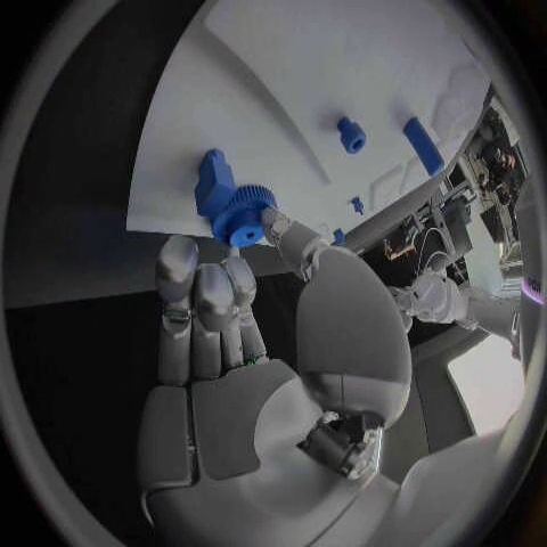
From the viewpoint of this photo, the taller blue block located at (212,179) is 6.3 cm away.
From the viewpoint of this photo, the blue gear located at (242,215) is 11.9 cm away.
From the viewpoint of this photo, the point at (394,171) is 14.4 cm away.
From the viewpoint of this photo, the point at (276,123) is 7.0 cm away.
